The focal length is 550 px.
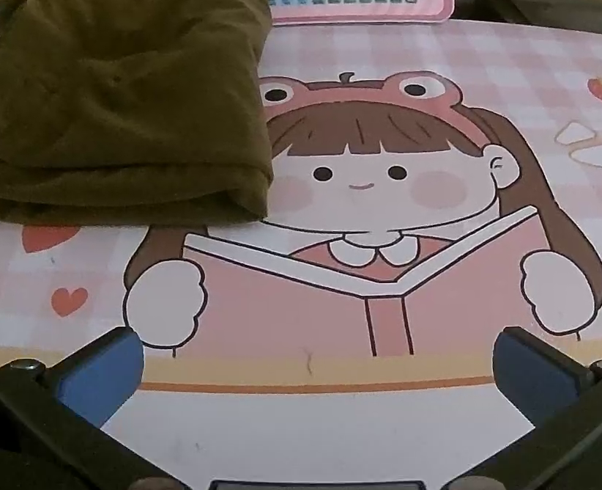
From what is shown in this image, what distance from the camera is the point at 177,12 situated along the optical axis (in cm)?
30.1

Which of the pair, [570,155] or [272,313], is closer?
[272,313]

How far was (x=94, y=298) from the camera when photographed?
0.252 metres

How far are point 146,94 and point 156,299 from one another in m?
0.102

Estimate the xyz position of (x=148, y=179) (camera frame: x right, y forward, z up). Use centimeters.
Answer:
(-7.4, 25.7, 3.1)

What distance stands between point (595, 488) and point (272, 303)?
20.0cm

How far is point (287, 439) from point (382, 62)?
272 millimetres

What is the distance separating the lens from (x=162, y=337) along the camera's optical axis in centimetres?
23.8

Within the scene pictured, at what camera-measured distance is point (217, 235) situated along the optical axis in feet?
0.904

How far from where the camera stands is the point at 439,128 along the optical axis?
0.325 meters

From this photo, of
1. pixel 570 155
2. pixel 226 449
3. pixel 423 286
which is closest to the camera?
pixel 226 449

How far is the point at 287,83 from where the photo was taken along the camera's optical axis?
1.180ft

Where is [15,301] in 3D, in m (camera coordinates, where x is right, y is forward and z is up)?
(-0.145, 0.251, -0.030)

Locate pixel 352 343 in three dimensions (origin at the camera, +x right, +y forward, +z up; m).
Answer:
(0.022, 0.234, -0.043)

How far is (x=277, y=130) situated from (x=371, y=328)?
0.146m

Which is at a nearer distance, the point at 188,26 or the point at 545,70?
the point at 188,26

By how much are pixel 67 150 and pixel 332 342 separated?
159mm

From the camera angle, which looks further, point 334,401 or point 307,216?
point 307,216

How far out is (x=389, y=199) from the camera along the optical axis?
288 millimetres

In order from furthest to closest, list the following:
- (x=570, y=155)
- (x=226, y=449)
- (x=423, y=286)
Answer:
(x=570, y=155) → (x=423, y=286) → (x=226, y=449)

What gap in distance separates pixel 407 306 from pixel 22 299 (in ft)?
0.619

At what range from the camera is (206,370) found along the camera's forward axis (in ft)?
0.745

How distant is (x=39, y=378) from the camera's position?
8.8cm
